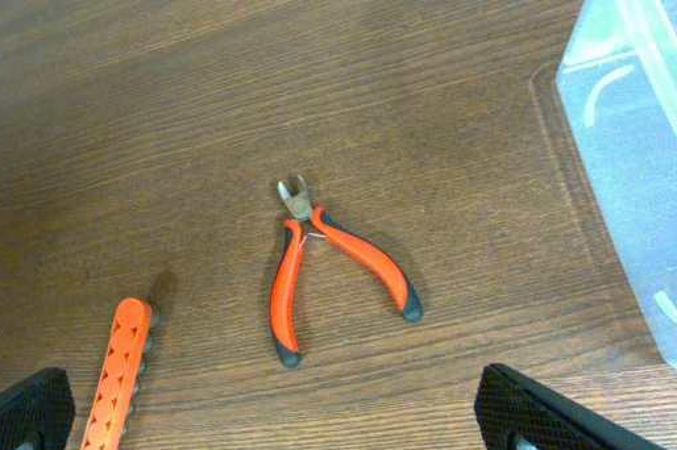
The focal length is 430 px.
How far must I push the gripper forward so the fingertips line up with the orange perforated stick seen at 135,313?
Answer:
Approximately 137 millimeters.
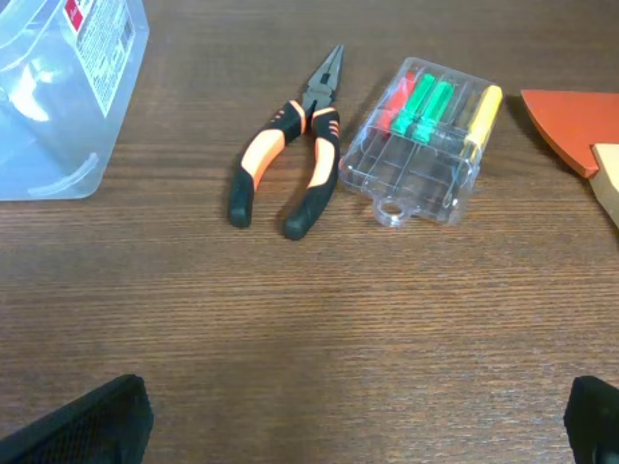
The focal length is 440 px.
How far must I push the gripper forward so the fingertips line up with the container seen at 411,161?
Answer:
Approximately 186 millimeters.
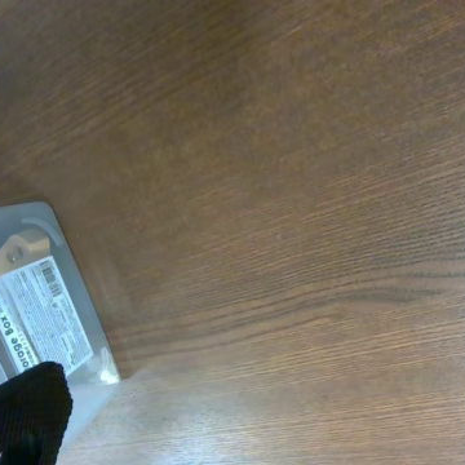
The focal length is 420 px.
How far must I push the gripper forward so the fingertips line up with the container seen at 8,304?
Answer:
Approximately 144 millimeters.
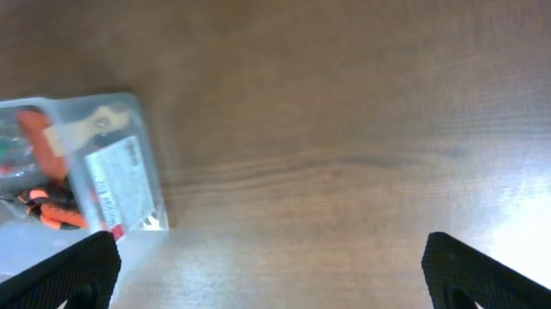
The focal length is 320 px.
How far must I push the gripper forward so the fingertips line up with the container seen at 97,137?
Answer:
Approximately 169 millimeters.
